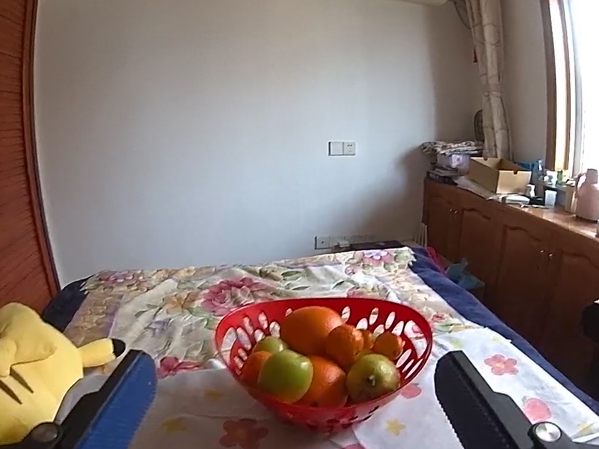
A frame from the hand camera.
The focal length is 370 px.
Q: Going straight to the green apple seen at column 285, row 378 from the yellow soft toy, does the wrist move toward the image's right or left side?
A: right
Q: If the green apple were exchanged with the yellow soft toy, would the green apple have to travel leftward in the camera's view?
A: yes
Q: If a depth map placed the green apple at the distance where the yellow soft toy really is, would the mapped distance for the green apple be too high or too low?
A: too high
